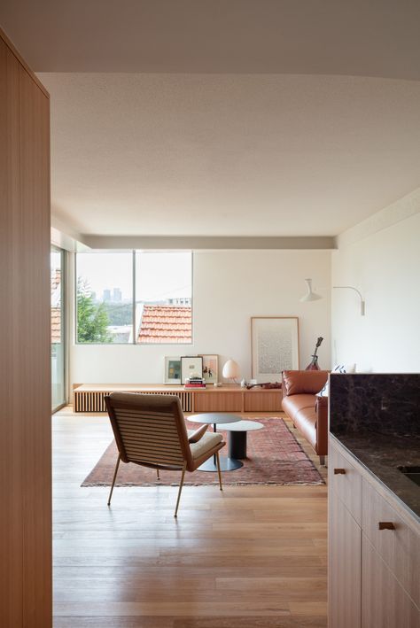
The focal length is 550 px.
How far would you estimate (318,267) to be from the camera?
27.3ft

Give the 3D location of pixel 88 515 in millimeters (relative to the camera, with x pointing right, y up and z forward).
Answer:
(-875, -1451, 3922)

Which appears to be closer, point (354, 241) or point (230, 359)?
point (354, 241)

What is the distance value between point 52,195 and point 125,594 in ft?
11.4

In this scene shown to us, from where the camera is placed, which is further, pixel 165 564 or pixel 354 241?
pixel 354 241

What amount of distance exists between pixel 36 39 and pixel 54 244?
5850 millimetres

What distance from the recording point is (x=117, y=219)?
6.21 metres

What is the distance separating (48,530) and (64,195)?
11.7 ft

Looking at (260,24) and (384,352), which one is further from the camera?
(384,352)

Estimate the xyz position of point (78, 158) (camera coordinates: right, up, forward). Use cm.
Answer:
(-93, 110, 386)

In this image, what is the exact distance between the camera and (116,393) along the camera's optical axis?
401 centimetres

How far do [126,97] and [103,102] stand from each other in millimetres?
149

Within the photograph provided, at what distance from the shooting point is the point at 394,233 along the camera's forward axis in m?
5.32

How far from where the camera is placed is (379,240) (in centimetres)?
579

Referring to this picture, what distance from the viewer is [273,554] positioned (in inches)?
130

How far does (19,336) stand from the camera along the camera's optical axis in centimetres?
173

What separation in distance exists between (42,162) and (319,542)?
2809 millimetres

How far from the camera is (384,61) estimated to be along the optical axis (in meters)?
1.96

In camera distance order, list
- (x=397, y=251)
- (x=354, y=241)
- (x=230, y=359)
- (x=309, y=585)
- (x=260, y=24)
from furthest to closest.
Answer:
(x=230, y=359), (x=354, y=241), (x=397, y=251), (x=309, y=585), (x=260, y=24)

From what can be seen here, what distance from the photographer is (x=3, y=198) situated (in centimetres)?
160

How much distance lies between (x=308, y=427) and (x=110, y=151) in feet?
10.0

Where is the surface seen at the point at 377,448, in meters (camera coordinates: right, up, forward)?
(0.62, -0.50, 2.03)

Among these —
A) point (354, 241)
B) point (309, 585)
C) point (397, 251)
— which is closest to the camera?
point (309, 585)
